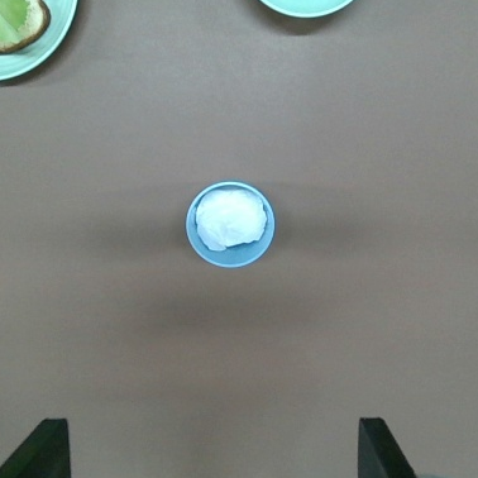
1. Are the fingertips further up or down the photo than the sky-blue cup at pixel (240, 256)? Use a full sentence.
The fingertips are further down in the photo.
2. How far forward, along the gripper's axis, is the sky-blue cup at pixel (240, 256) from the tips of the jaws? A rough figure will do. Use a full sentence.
Depth-wise, along the approach, the sky-blue cup at pixel (240, 256) lies in front of the fingers by 34 cm.
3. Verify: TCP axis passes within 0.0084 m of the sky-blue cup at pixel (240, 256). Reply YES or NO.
NO
